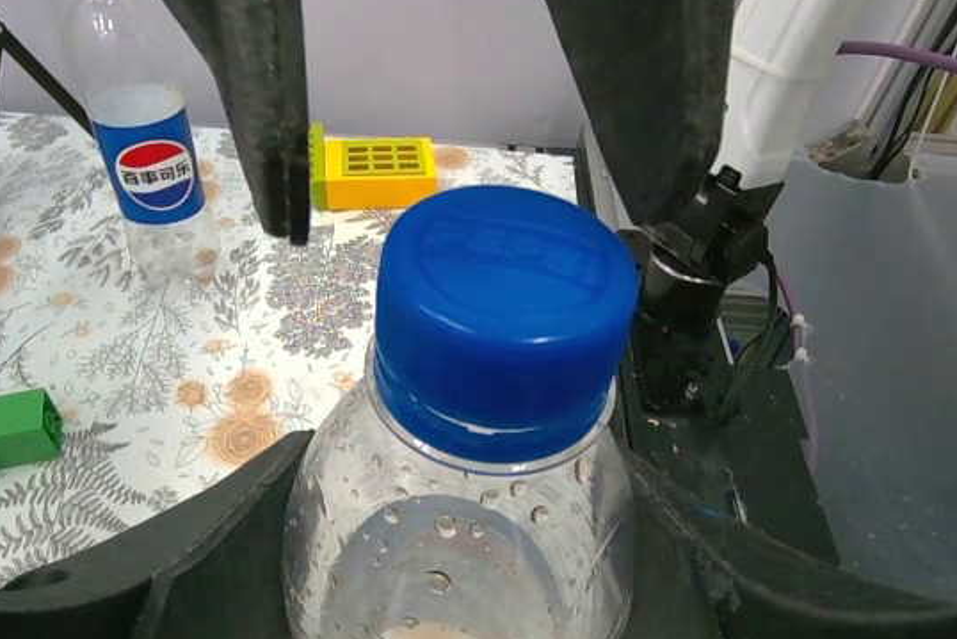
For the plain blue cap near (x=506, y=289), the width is 2.7 cm.
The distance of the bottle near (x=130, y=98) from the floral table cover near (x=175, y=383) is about 18.4 cm.
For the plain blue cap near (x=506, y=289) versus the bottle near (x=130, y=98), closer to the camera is the plain blue cap.
